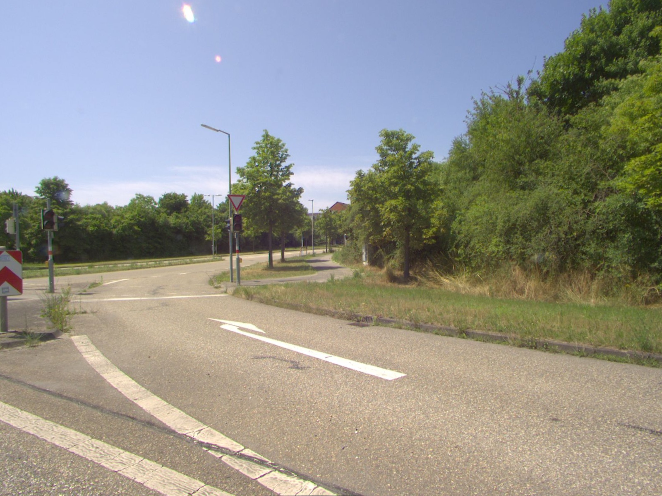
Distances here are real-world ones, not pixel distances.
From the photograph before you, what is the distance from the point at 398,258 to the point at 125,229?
5175 cm

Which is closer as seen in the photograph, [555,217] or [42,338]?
[42,338]

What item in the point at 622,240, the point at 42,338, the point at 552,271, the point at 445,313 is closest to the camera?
the point at 42,338

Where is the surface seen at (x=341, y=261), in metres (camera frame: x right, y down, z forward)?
(0.87, 1.07, 32.82)

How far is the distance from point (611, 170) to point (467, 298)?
6.35 m

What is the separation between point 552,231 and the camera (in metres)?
13.2

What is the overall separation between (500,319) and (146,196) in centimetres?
6885

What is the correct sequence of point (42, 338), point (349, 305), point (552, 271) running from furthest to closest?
point (552, 271)
point (349, 305)
point (42, 338)

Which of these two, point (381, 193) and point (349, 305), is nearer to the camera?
point (349, 305)

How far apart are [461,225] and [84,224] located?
170ft

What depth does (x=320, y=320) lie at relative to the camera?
9250mm

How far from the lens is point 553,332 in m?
6.94

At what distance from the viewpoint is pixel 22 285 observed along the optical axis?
6925 mm

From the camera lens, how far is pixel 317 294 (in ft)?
42.9

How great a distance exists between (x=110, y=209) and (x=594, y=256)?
214 feet

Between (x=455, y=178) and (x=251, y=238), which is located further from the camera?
(x=251, y=238)

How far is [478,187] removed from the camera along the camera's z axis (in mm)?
21128

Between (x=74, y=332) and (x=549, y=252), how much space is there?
13453 mm

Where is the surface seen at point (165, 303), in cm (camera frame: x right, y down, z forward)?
(-507, 162, 1222)

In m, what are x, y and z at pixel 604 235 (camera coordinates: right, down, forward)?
(9.55, -0.41, 14.62)

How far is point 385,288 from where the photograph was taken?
1549 centimetres

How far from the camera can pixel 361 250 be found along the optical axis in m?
29.0

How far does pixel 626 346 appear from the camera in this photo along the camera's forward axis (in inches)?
235
